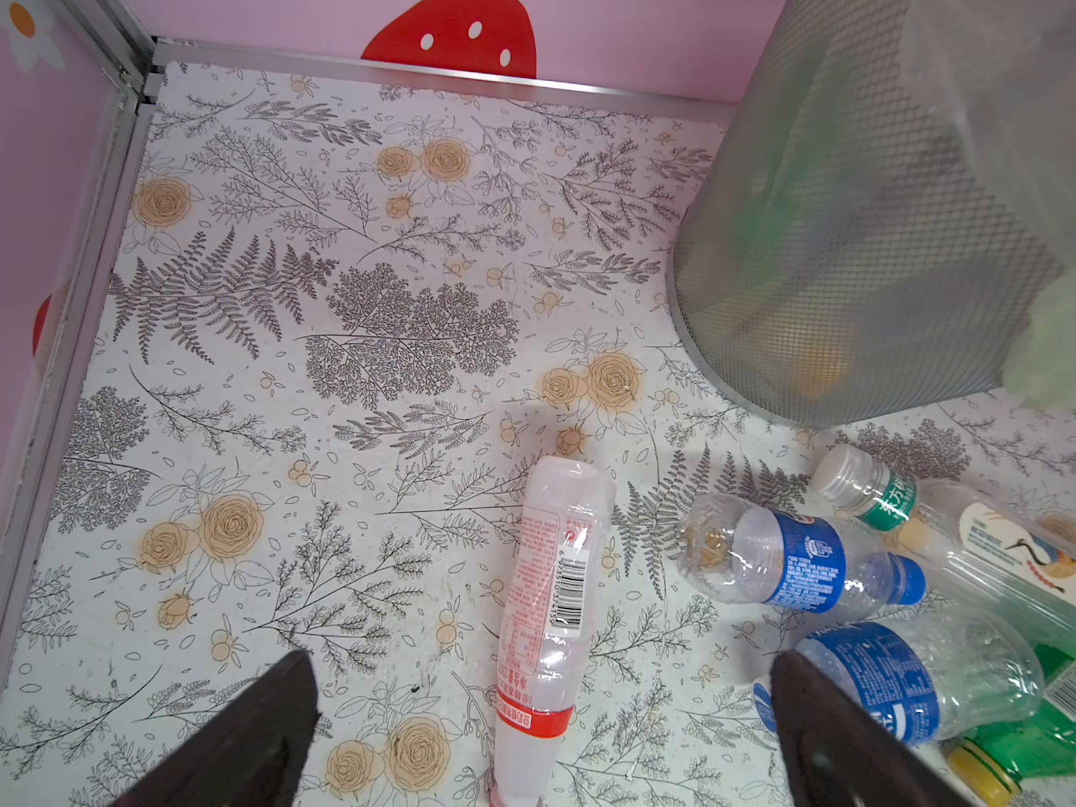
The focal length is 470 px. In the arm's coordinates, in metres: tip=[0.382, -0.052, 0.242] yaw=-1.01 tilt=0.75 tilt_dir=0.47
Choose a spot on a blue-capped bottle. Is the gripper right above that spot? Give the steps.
Blue-capped bottle: pixel (759, 555)
Going straight down, the gripper lands at: (517, 600)
Offset right in the image ≈ 0.142 m
Offset up in the image ≈ 0.022 m
Image right, in the arm's axes = (cos(yaw), sin(yaw)) = (cos(-1.01), sin(-1.01)) = (0.532, -0.847)
Image up, in the arm's axes = (-sin(yaw), cos(yaw)) = (0.847, 0.532)
Move = offset right × image right + offset up × image up = 0.142 × (0.532, -0.847) + 0.022 × (0.847, 0.532) = (0.094, -0.109) m
Goal = tip + move = (0.382, -0.052) + (0.094, -0.109) = (0.476, -0.161) m
Distance to move = √(0.094² + (-0.109)²) = 0.144 m
Lined up (within 0.02 m)? 0.144 ≥ 0.02, so no
